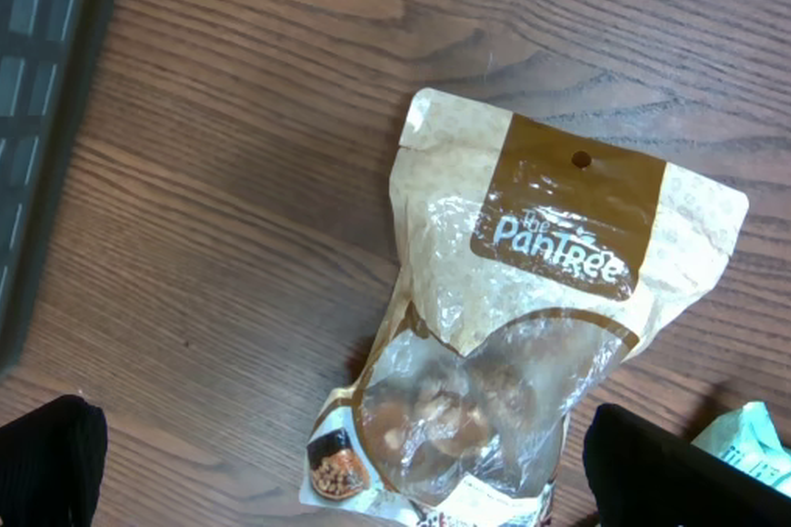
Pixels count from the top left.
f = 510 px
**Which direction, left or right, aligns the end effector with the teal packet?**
Right

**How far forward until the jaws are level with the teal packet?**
~9.4cm

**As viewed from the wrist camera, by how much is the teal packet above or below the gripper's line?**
Down: 10.5cm

